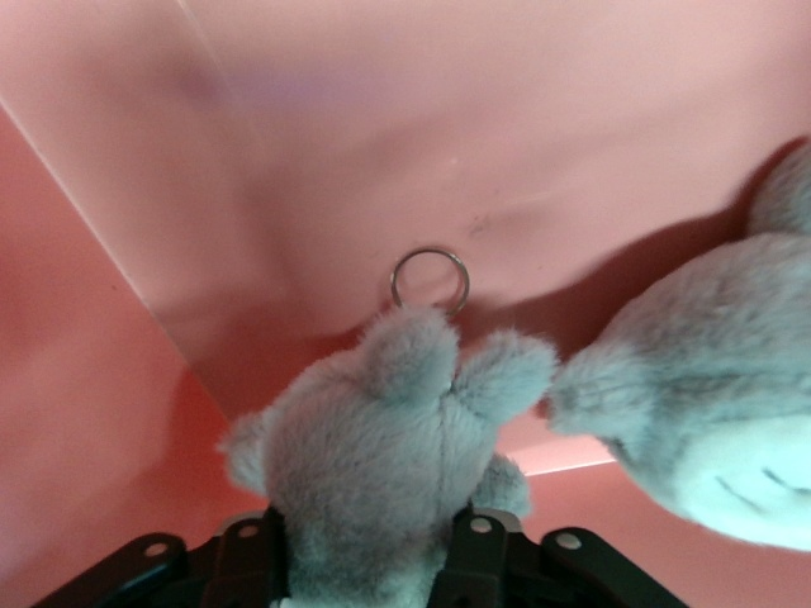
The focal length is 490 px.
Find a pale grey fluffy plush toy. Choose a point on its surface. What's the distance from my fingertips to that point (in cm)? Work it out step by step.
Where the fingertips would meet: at (376, 484), depth: about 16.4 cm
Pale grey fluffy plush toy: at (373, 450), depth: about 11.4 cm
Ahead = object depth - fingertip depth = 11.4 - 16.4 = -5.0 cm
Right of the fingertips: about 0.3 cm
Down from the fingertips: about -2.6 cm
Straight-line distance = sqrt(ahead^2 + right^2 + down^2) = sqrt((-5.0)^2 + 0.3^2 + (-2.6)^2) = 5.6 cm
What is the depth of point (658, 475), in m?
0.126
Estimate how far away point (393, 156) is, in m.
0.132
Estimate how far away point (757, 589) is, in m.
0.171
